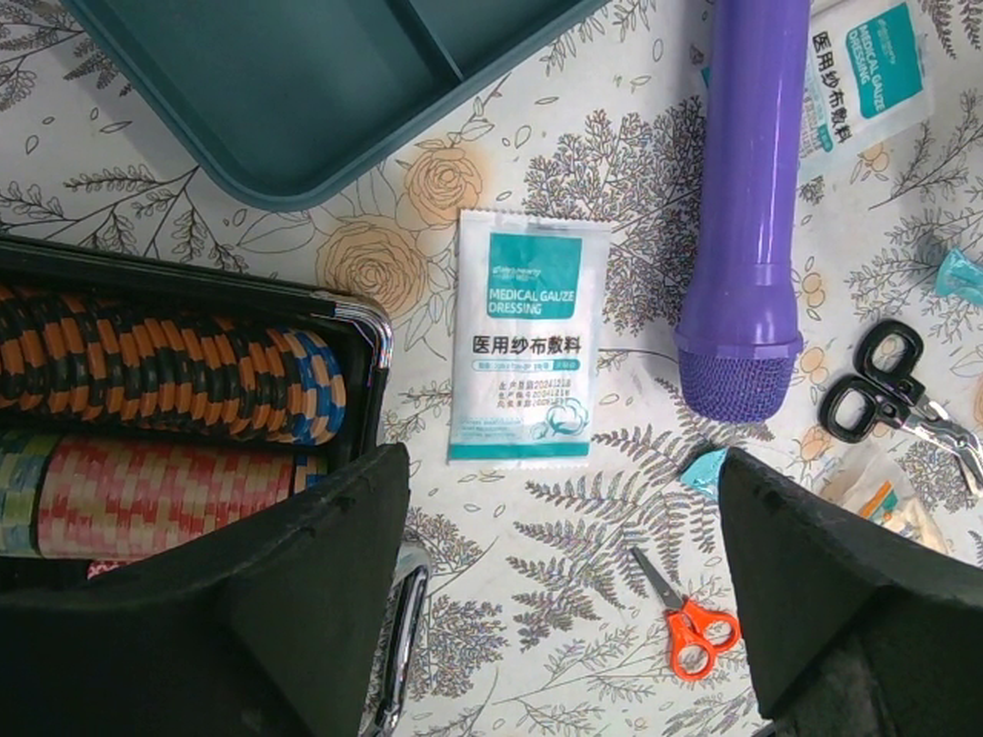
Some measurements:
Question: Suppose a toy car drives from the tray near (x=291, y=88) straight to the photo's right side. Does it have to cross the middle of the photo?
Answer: Yes

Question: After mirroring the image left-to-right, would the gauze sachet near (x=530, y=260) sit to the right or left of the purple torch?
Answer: Right

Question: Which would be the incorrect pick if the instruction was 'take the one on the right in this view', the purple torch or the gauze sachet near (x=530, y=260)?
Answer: The gauze sachet

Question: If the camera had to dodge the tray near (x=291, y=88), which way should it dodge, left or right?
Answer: Right

